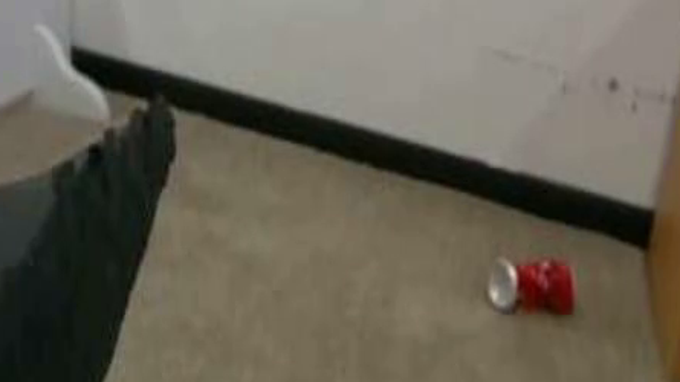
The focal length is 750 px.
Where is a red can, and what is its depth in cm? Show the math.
Position in the image: (534, 286)
Edges: (488, 286), (573, 286)
Size in pixels = 573 − 488 = 85 px
Physical size ≈ 12.2 cm
Depth = focal length × physical size / size in pixels = 750 × 12.2 / 85 = 107.6 cm
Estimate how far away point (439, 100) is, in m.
1.27
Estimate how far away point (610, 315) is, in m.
1.08
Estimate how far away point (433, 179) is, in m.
1.30
